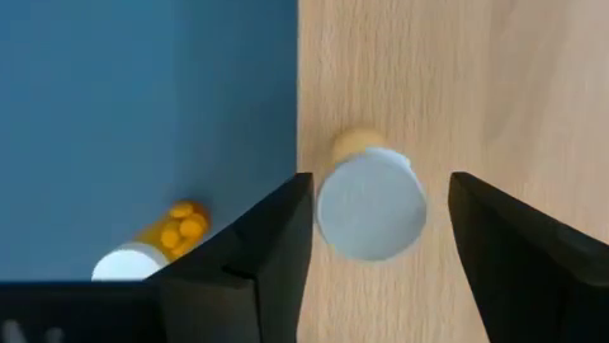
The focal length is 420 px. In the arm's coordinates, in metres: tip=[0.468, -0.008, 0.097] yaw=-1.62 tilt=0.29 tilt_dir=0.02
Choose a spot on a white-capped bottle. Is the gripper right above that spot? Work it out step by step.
White-capped bottle: at (371, 203)
Going straight down, the gripper lands at: (392, 195)
Error right in the image ≈ -0.006 m
Error up in the image ≈ 0.000 m
Image right, in the arm's axes = (cos(yaw), sin(yaw)) = (cos(-1.62), sin(-1.62)) = (-0.049, -0.999)
Image up, in the arm's axes = (-sin(yaw), cos(yaw)) = (0.999, -0.049)
Move = error right × image right + error up × image up = -0.006 × (-0.049, -0.999) + 0.000 × (0.999, -0.049) = (0.000, 0.006) m
Target = tip + move = (0.468, -0.008) + (0.000, 0.006) = (0.468, -0.002) m
Length of the move = √(0.000² + 0.006²) = 0.006 m
Lined up (within 0.02 m)? 0.006 < 0.02, so yes
